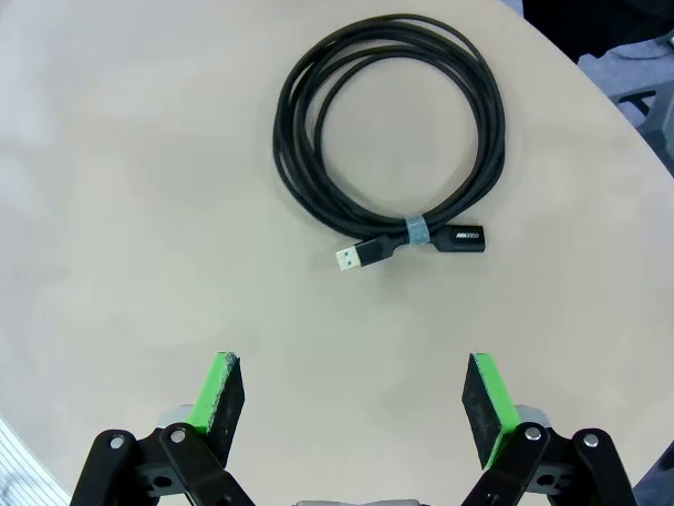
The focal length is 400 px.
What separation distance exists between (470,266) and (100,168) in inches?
11.36

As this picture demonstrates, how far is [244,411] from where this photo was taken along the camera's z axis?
0.905 ft

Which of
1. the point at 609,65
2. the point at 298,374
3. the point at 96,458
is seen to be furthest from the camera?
the point at 609,65

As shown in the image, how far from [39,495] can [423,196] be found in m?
0.509

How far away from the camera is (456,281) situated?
26.0 cm

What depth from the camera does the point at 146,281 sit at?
10.88 inches

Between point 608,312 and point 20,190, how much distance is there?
507 millimetres

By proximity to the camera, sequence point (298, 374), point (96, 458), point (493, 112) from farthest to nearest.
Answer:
point (298, 374) → point (493, 112) → point (96, 458)

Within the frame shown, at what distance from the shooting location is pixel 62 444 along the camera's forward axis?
0.294 metres

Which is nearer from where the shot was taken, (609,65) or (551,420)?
(551,420)

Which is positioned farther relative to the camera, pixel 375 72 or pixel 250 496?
pixel 250 496

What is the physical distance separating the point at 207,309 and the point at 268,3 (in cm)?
23.2

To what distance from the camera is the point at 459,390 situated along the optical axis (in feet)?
0.864

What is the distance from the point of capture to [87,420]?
28.9 cm

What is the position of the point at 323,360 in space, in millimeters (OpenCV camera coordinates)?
(-9, 74, 269)

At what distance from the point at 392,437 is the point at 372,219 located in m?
0.158

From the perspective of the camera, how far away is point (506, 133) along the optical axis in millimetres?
251

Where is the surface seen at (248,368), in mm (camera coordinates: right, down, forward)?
(-63, 82, 274)

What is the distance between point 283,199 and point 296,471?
0.203 m

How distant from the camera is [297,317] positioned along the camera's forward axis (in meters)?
0.269

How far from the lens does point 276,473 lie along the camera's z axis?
0.277 metres

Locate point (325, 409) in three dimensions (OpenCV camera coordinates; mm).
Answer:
(-8, 111, 271)
